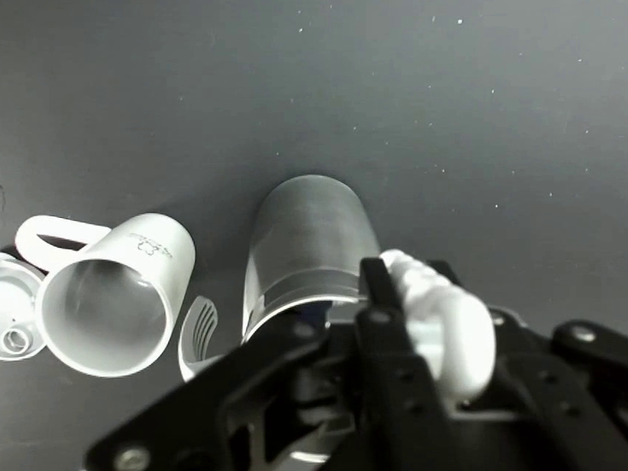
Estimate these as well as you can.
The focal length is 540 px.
What's the distance to the point at (524, 256) from the camera position, in metres?
Answer: It's roughly 0.472 metres from the lens.
How much distance separates the camera from the point at (593, 470), in metres?
Answer: The point at (593, 470) sits about 0.074 metres away.
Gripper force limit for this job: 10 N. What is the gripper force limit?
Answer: 10 N
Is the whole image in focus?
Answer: No, the gripper and the white object it holds are blurry, while the items on the surface are sharper.
the depth at the point at (469, 343), in metres?
Answer: The depth is 0.121 metres.
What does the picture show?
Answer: A black gripper holds a blurry white object above a dark surface, where a white mug, a grey cylindrical container and some pale plastic parts lie.
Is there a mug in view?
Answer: Yes, a mug is lying on its side at the left.
